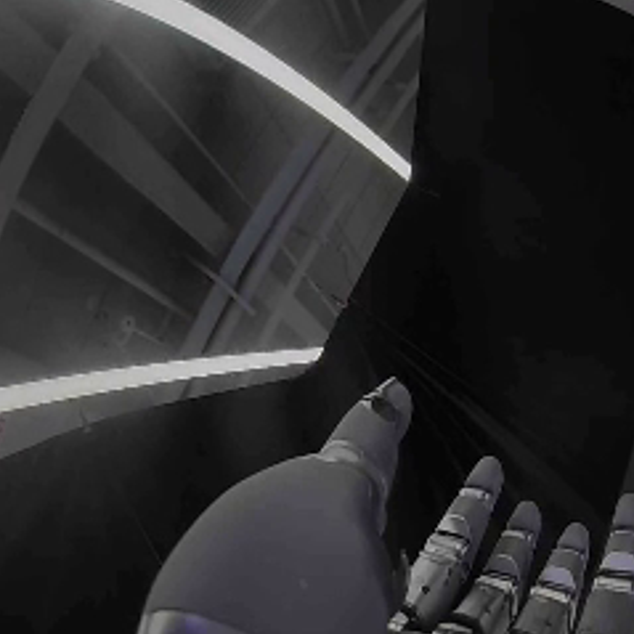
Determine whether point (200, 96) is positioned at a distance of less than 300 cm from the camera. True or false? True
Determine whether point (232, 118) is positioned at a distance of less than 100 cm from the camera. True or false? False
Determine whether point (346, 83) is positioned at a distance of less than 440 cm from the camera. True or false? True
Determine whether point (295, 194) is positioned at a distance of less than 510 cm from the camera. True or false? True
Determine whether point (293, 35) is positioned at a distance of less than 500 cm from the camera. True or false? True
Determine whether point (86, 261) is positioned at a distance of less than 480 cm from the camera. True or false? True
